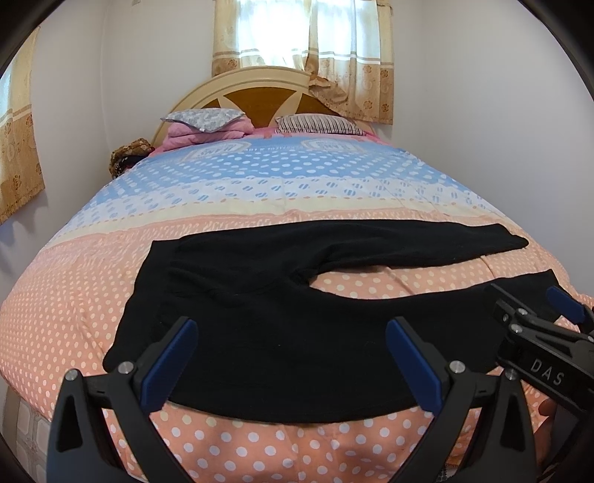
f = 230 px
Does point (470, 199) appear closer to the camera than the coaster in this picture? Not visible
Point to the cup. Cup not found
